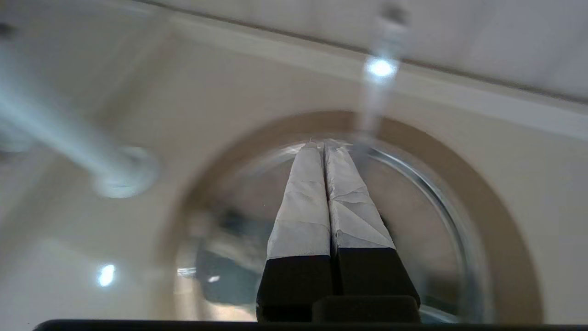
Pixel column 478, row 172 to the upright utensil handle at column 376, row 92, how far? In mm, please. 132
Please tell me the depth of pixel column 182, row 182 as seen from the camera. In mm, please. 300
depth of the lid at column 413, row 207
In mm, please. 271
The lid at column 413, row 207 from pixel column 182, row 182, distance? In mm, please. 224
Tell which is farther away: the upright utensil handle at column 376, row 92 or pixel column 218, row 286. upright utensil handle at column 376, row 92
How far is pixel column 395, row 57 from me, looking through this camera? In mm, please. 329
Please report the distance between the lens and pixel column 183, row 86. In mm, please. 359
